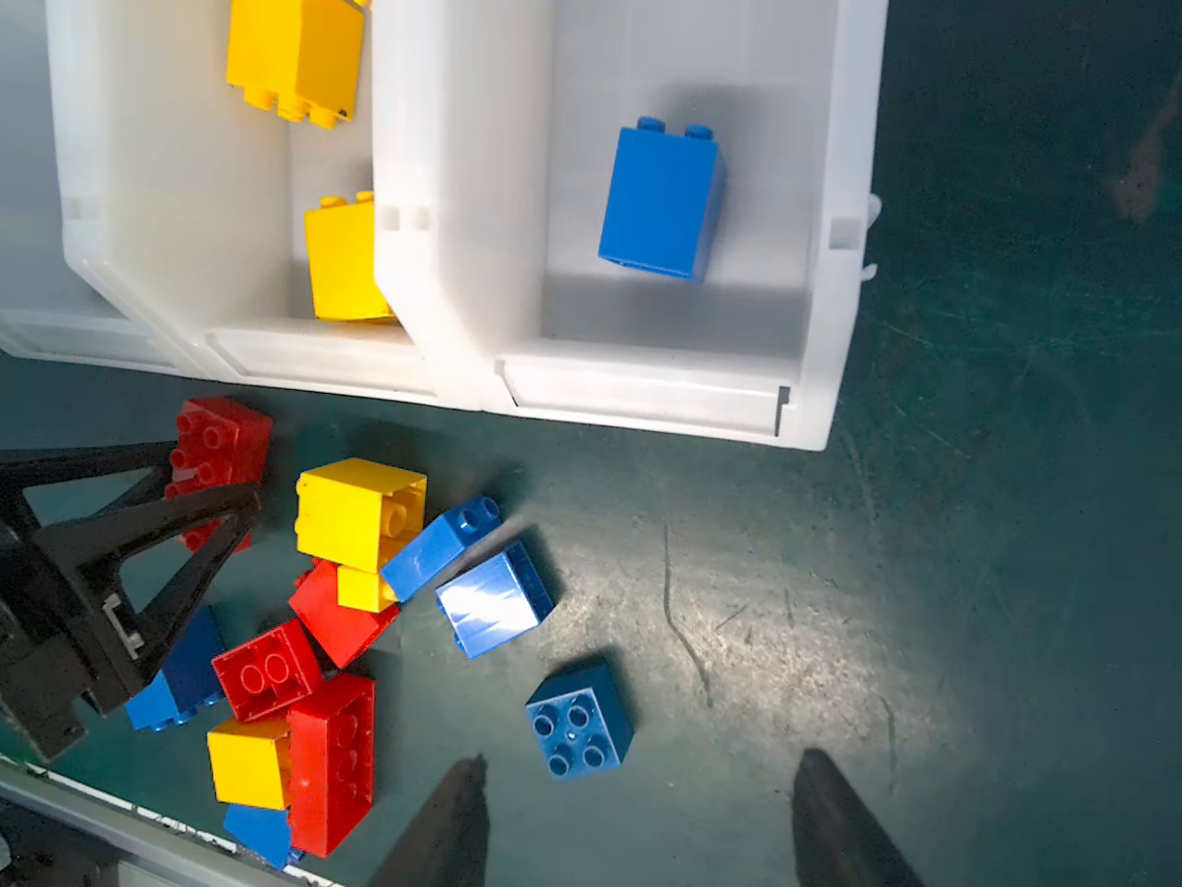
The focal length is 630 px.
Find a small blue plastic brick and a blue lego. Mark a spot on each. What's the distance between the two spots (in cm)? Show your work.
Small blue plastic brick: at (465, 525), depth ≈ 24.0 cm
Blue lego: at (668, 173), depth ≈ 19.5 cm
Difference across the image ≈ 13.2 cm
Depth difference = 24.0 - 19.5 = 4.5 cm
Total distance = √(difference across the image² + depth difference²) = √(13.2² + 4.5²) = 13.9 cm
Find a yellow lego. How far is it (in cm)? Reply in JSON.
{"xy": [298, 27], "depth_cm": 22.3}
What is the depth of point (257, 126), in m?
0.251
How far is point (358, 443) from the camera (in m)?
0.281
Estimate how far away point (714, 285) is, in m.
0.228
